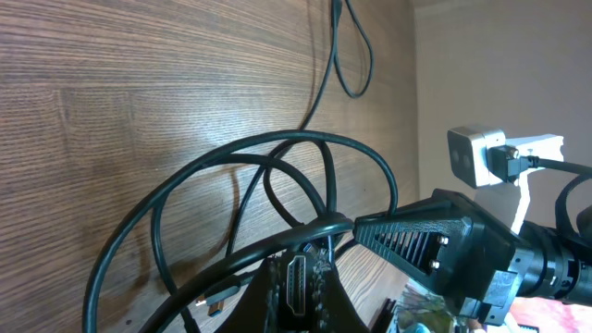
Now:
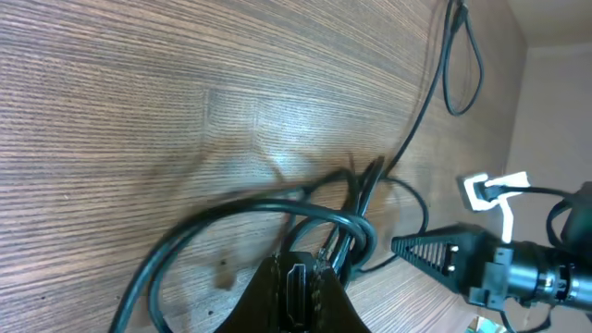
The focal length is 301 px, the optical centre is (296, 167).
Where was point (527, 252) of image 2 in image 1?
moved
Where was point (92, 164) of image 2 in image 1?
out of view
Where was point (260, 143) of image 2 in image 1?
[143, 138]
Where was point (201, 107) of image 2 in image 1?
[54, 110]
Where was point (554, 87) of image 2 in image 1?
[441, 41]
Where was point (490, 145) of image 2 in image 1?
[398, 102]
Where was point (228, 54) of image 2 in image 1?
[75, 48]
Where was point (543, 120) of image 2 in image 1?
[439, 72]
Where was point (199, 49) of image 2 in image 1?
[32, 46]
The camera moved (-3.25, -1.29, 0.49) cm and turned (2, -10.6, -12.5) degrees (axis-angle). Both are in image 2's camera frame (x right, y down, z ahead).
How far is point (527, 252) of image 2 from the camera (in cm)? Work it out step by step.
Match in image 1: it moved, so can't triangulate
Depth ≈ 29.1 cm
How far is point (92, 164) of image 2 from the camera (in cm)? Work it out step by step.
Match in image 1: out of view, so can't triangulate
Depth ≈ 13.8 cm
